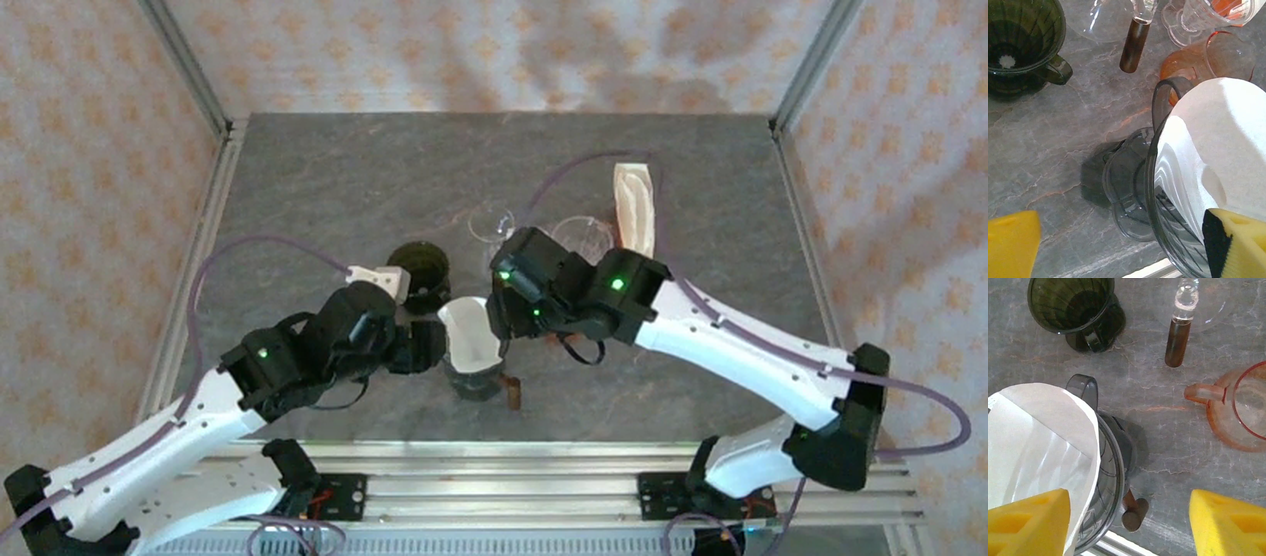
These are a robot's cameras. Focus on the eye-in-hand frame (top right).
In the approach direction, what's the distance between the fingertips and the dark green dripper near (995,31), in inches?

7.6 inches

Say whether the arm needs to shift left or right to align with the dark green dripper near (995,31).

left

